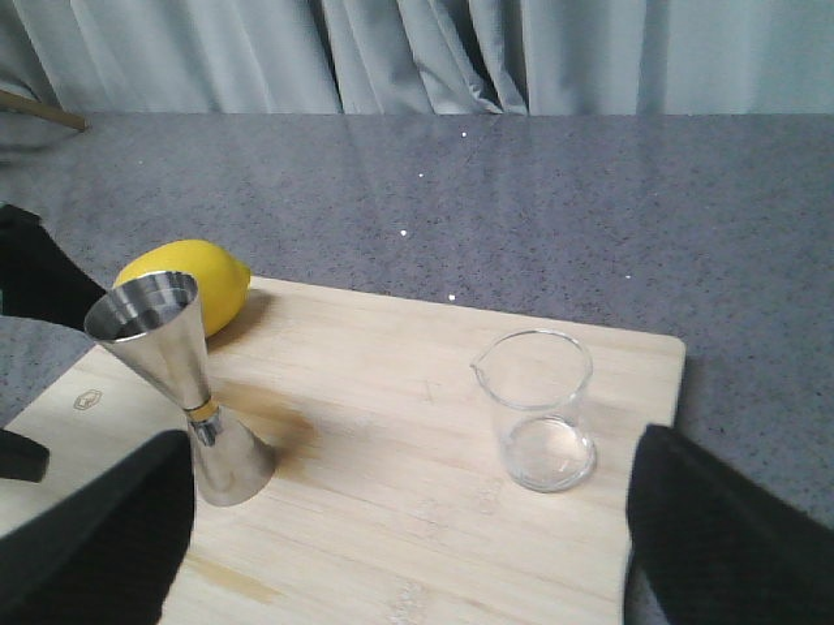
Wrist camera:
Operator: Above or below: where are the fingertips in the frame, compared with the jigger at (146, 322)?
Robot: Below
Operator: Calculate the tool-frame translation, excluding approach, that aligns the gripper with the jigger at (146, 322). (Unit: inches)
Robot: Left by 4.7 in, then down by 1.5 in
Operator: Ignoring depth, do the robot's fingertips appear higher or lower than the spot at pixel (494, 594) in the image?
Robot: Higher
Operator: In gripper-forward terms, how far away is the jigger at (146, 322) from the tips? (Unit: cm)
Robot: Approx. 16.2 cm
